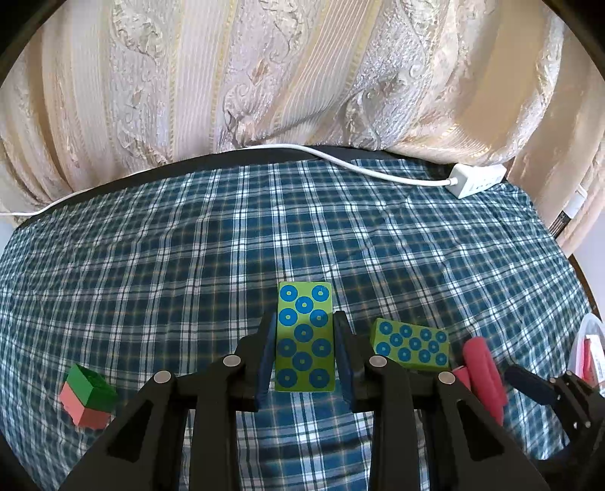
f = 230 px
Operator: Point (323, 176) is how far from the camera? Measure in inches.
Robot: 11.0 in.
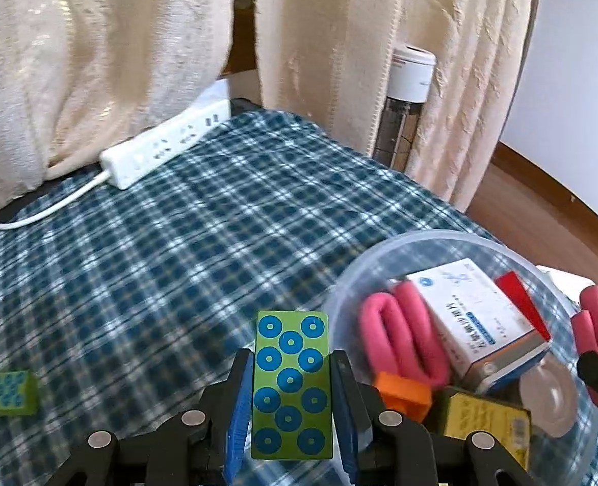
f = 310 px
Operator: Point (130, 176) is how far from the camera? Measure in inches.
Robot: 12.2 in.
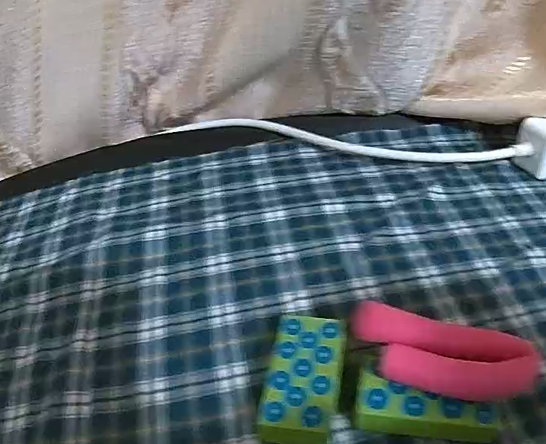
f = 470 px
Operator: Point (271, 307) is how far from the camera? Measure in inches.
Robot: 9.4 in.
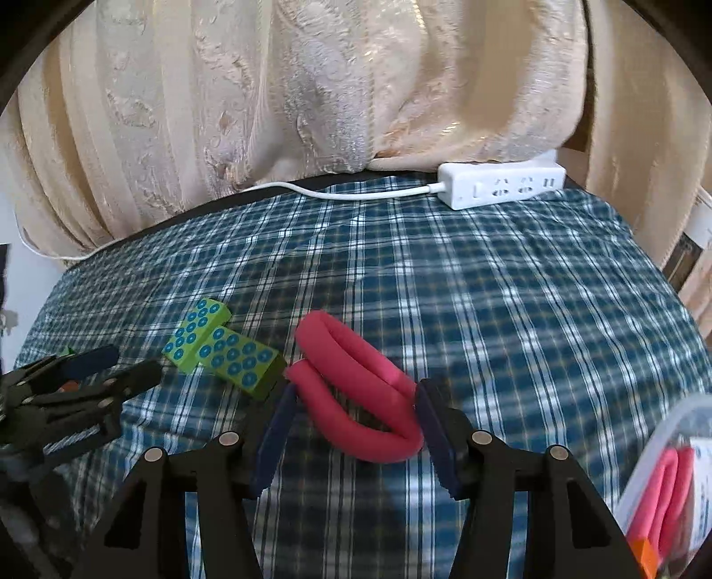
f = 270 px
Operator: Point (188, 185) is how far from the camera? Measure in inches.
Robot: 13.6 in.
